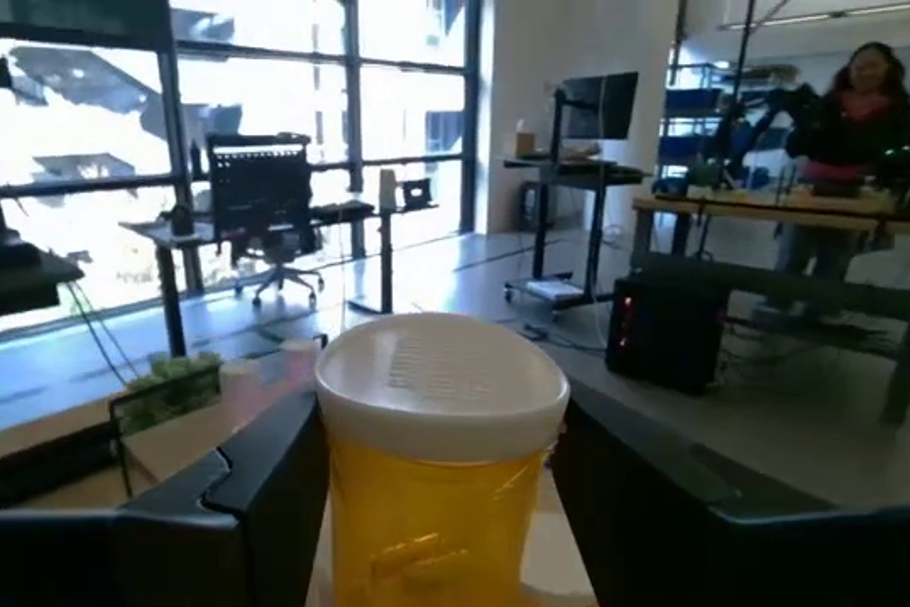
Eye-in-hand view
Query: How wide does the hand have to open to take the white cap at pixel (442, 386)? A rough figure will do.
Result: 4 cm
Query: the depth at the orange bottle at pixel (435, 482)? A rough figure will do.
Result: 9 cm
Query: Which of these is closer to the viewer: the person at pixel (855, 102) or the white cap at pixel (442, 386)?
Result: the white cap
